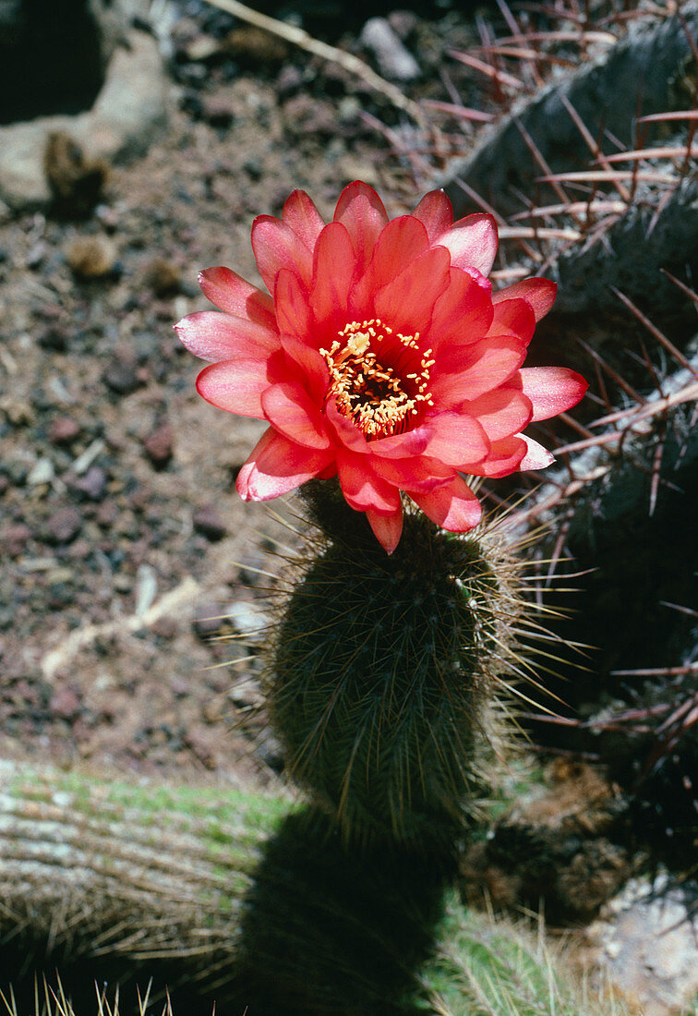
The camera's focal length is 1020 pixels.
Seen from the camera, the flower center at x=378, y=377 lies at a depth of 25.1 cm.
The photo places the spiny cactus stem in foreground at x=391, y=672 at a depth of 26.6 cm.
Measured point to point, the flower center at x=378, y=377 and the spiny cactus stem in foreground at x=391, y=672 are 7.6 cm apart.
